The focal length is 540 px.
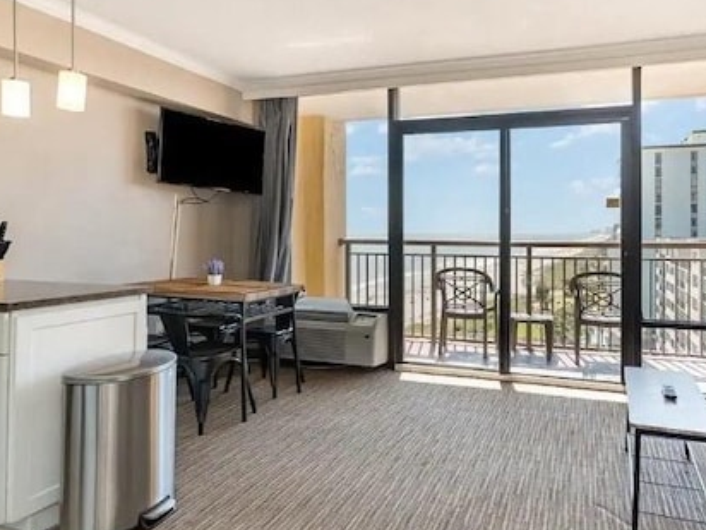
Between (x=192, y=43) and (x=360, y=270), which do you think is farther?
(x=360, y=270)

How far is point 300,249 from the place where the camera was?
5.77m

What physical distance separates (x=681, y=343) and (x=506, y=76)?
2.63 m

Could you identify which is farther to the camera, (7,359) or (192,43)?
(192,43)

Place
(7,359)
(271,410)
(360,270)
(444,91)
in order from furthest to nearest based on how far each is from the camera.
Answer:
(360,270)
(444,91)
(271,410)
(7,359)

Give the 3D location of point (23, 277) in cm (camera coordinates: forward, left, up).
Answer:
(349, 195, -6)

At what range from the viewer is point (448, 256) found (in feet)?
15.8

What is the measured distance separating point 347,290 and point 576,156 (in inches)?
104

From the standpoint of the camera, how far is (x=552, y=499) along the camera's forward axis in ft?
7.73

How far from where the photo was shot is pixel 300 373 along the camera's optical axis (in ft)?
14.2

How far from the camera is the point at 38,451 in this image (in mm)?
2277

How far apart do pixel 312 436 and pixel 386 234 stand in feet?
7.17

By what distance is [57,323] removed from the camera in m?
2.30

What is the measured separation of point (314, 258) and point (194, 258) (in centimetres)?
139

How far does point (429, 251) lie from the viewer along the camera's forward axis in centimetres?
483

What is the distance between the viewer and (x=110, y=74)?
368cm

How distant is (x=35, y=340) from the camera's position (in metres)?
2.23

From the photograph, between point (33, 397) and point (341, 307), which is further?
point (341, 307)

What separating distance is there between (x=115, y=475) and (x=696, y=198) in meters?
4.11

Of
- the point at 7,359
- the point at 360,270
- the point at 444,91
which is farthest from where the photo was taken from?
the point at 360,270

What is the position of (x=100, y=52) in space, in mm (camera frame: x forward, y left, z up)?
(3587, 1606, 1377)

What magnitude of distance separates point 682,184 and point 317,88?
122 inches

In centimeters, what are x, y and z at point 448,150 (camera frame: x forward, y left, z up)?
(450, -83, 99)
